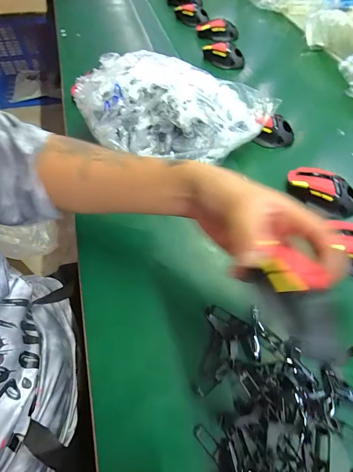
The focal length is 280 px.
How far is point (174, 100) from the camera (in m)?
0.454
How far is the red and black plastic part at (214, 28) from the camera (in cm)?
78.7
